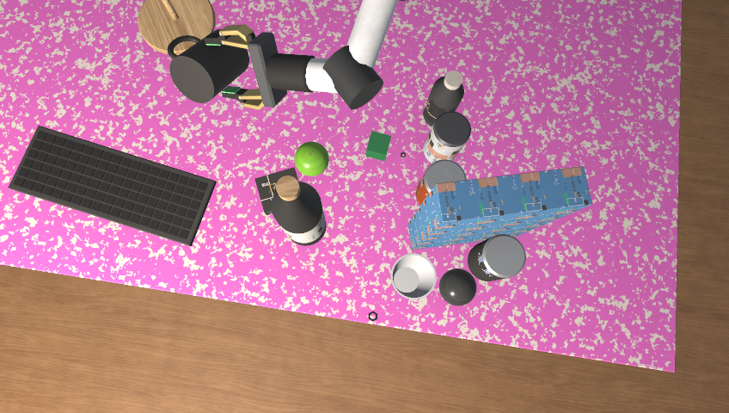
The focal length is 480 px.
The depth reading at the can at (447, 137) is 83.4 centimetres.
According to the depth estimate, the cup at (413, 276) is 90.0 centimetres from the camera.
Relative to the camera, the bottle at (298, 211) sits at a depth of 68.9 centimetres.
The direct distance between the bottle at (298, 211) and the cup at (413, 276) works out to 30.8 centimetres.
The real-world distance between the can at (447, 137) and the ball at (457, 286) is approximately 26.0 centimetres.
